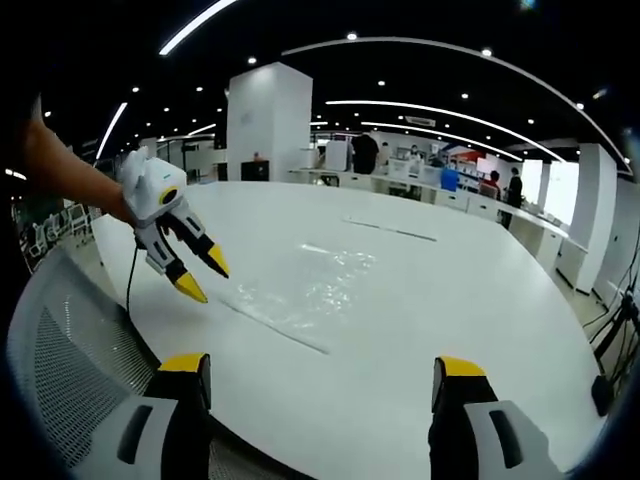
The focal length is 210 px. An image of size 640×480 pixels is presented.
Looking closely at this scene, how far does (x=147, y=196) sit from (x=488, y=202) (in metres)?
2.673

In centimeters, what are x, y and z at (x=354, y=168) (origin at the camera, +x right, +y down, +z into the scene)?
(42.5, -110.2, 243.4)

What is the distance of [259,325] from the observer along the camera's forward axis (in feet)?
0.814

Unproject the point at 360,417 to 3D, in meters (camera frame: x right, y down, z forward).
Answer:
(0.036, 0.142, 0.145)

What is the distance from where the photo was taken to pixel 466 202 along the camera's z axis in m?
1.871

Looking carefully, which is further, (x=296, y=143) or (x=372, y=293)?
(x=296, y=143)

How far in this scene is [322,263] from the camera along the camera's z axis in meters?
0.399

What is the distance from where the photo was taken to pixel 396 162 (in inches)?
83.79

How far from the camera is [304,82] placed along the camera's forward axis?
2501mm

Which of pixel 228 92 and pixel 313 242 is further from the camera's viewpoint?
pixel 228 92

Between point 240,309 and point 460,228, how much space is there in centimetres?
78.4

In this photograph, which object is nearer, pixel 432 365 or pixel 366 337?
pixel 432 365

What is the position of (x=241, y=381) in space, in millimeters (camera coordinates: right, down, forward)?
(-78, 123, 173)

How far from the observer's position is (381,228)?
600mm

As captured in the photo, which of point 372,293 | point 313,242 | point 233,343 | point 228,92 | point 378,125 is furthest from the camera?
point 378,125

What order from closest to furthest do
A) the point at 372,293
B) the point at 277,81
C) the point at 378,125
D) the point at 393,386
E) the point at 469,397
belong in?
the point at 469,397 < the point at 393,386 < the point at 372,293 < the point at 277,81 < the point at 378,125

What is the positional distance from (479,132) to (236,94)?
593.7 cm

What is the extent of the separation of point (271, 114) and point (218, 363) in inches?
116.60

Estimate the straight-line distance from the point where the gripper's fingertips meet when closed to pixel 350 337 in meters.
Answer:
0.119

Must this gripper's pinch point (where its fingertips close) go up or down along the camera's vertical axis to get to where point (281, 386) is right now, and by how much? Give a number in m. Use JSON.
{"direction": "down", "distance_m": 0.069}

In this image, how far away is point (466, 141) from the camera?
4.161 meters

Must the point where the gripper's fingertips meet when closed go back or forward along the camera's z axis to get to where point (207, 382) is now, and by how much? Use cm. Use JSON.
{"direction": "back", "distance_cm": 4.8}

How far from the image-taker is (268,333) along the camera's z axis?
23.7 centimetres

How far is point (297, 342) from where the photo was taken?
22.8 centimetres

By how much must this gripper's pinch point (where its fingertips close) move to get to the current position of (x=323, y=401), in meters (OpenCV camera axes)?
(-0.008, 0.077, 0.034)

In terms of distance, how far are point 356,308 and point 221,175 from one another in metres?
3.573

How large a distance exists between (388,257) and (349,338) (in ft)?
0.794
